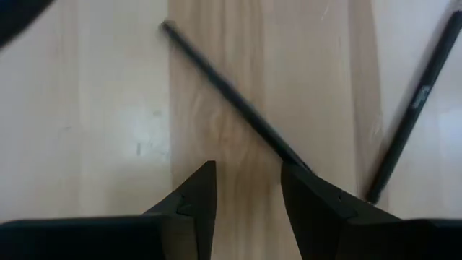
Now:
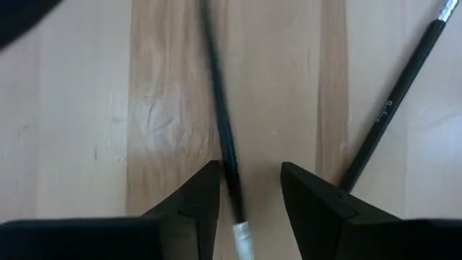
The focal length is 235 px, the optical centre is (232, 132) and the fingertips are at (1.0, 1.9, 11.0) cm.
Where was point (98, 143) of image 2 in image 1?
[141, 139]
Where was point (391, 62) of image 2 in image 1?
[419, 53]
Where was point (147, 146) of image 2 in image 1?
[190, 138]
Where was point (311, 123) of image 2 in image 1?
[347, 111]
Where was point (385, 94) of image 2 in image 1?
[415, 83]
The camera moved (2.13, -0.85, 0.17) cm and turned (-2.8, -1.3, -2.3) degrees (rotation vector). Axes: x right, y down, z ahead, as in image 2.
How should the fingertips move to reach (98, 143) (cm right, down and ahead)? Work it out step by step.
In image 1: (141, 139)
Lens distortion: small
With the camera's turn undone = (141, 139) rotated by (2.8, 1.3, 2.3) degrees = (147, 124)
Shift in x = 147 - 98 = 49 px
Pixels from centre = 147 - 232 = -85 px
Depth = (focal length * move right - pixels from centre * move ahead) / shift = (235 * 2.13 - (-85) * 0.17) / 49 = (500.55 - (-14.45)) / 49 = 515 / 49 = 10.5 cm
Right of the camera = (x - centre x) * depth / focal length = (98 - 232) * 10.5 / 235 = -6.0 cm
Down from the camera = (y - centre y) * depth / focal length = (143 - 132) * 10.5 / 235 = 0.5 cm
From the fingertips = (right, down, depth) - fingertips = (-6.0, 0.5, 10.5) - (1.0, 1.9, 11.0) = (-7.0, -1.4, -0.5) cm
Between the fingers? no
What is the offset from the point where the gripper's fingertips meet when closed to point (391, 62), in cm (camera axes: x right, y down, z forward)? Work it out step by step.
In image 1: (419, 53)
Lens distortion: small
With the camera's turn undone = (419, 53) rotated by (2.8, 1.3, 2.3) degrees = (435, 46)
Shift in x = 435 - 391 = 44 px
Pixels from centre = 435 - 232 = 203 px
Depth = (focal length * move right - pixels from centre * move ahead) / shift = (235 * 2.13 - 203 * 0.17) / 44 = (500.55 - 34.51) / 44 = 466.04 / 44 = 10.6 cm
Right of the camera = (x - centre x) * depth / focal length = (391 - 232) * 10.6 / 235 = 7.2 cm
Down from the camera = (y - centre y) * depth / focal length = (62 - 132) * 10.6 / 235 = -3.2 cm
From the fingertips = (right, down, depth) - fingertips = (7.2, -3.2, 10.6) - (1.0, 1.9, 11.0) = (6.2, -5.1, -0.4) cm
Between the fingers? no
